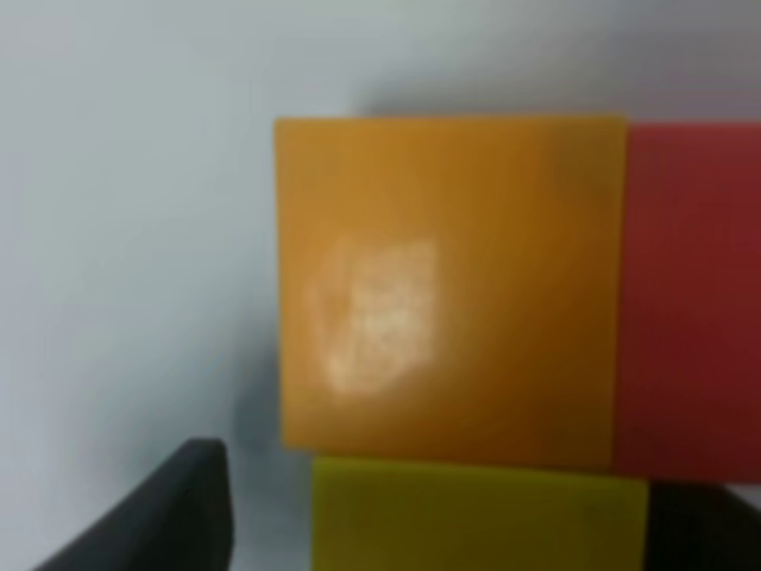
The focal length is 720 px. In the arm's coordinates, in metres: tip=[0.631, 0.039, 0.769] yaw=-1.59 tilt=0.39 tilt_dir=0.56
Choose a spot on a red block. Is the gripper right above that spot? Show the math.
Red block: at (690, 299)
Where the gripper would land: (397, 466)
Gap right in the picture ~ 0.039 m
Gap up in the picture ~ 0.031 m
Picture right, in the arm's axes = (cos(yaw), sin(yaw)) = (cos(-1.59), sin(-1.59)) = (-0.019, -1.000)
Picture up, in the arm's axes = (-sin(yaw), cos(yaw)) = (1.000, -0.019)
Move = gap right * picture right + gap up * picture up = 0.039 * (-0.019, -1.000) + 0.031 * (1.000, -0.019) = (0.030, -0.040) m
Goal = tip + move = (0.631, 0.039) + (0.030, -0.040) = (0.661, -0.001) m
Distance to move = sqrt(0.030**2 + (-0.040)**2) = 0.050 m
Lined up (within 0.02 m)? 0.050 >= 0.02, so no
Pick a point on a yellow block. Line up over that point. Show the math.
Yellow block: at (477, 519)
Where the gripper would land: (397, 466)
Gap right in the picture ~ 0.014 m
Gap up in the picture ~ 0.001 m
Picture right, in the arm's axes = (cos(yaw), sin(yaw)) = (cos(-1.59), sin(-1.59)) = (-0.019, -1.000)
Picture up, in the arm's axes = (-sin(yaw), cos(yaw)) = (1.000, -0.019)
Move = gap right * picture right + gap up * picture up = 0.014 * (-0.019, -1.000) + 0.001 * (1.000, -0.019) = (0.001, -0.014) m
Goal = tip + move = (0.631, 0.039) + (0.001, -0.014) = (0.632, 0.025) m
Distance to move = sqrt(0.001**2 + (-0.014)**2) = 0.014 m
Lined up already (within 0.02 m)? 0.014 < 0.02, so yes
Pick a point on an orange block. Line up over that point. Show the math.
Orange block: at (452, 287)
Where the gripper would land: (397, 466)
Gap right in the picture ~ 0.010 m
Gap up in the picture ~ 0.032 m
Picture right, in the arm's axes = (cos(yaw), sin(yaw)) = (cos(-1.59), sin(-1.59)) = (-0.019, -1.000)
Picture up, in the arm's axes = (-sin(yaw), cos(yaw)) = (1.000, -0.019)
Move = gap right * picture right + gap up * picture up = 0.010 * (-0.019, -1.000) + 0.032 * (1.000, -0.019) = (0.032, -0.011) m
Goal = tip + move = (0.631, 0.039) + (0.032, -0.011) = (0.663, 0.028) m
Distance to move = sqrt(0.032**2 + (-0.011)**2) = 0.034 m
Lined up already (within 0.02 m)? 0.034 >= 0.02, so no
